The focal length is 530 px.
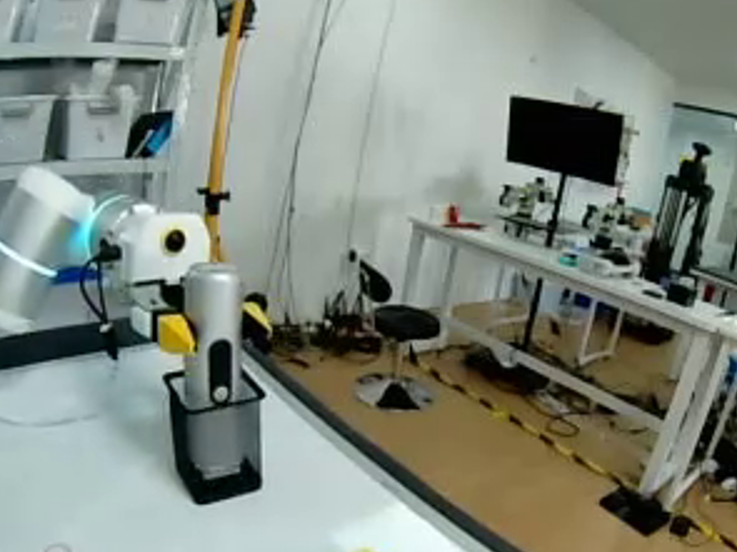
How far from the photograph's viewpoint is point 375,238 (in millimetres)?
3213

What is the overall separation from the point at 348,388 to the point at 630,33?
3.979 meters

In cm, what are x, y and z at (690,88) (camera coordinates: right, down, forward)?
(342.3, -226.3, 484.8)

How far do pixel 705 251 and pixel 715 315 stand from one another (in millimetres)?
4108

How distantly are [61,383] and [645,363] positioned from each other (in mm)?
3418

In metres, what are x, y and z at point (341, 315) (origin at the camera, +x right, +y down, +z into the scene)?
(-0.159, 0.225, 3.026)

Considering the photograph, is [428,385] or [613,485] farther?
[428,385]

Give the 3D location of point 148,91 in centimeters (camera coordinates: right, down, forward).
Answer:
(-99.7, -82.2, 208.9)

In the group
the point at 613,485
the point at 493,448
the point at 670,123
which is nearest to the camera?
the point at 613,485

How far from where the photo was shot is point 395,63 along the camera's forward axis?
115.94 inches

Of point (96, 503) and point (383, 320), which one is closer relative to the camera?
point (96, 503)

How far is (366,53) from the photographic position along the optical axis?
2.817 metres

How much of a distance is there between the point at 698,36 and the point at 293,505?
4630mm

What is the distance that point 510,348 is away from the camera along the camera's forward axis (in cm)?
259.5

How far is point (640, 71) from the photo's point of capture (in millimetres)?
4468

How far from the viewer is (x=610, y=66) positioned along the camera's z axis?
4.166m

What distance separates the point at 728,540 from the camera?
138.6 centimetres

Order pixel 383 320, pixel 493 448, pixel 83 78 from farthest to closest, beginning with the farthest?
pixel 383 320 > pixel 493 448 > pixel 83 78

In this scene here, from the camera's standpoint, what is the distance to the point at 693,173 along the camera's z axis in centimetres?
359.4

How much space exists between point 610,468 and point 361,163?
208.7 cm

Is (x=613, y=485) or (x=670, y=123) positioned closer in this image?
(x=613, y=485)

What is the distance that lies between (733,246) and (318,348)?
454.0 cm

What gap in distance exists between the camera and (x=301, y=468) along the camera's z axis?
0.499 meters
